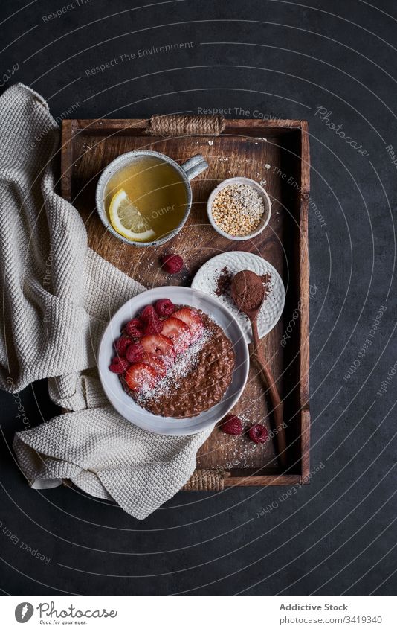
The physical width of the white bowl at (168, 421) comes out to 15.9 centimetres.
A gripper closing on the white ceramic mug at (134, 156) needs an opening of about 10.2 centimetres.
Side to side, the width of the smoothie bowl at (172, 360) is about 16.1 centimetres.
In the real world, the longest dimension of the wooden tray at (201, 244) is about 44.4 centimetres.
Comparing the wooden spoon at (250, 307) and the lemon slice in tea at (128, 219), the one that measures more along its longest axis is the wooden spoon.
